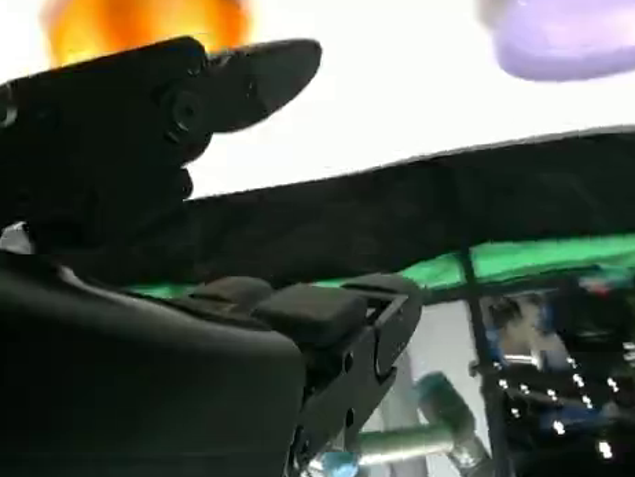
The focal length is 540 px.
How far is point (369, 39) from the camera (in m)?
0.331
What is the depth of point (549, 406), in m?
4.694
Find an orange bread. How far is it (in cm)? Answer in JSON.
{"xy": [145, 7], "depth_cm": 24.9}
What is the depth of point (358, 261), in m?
0.867
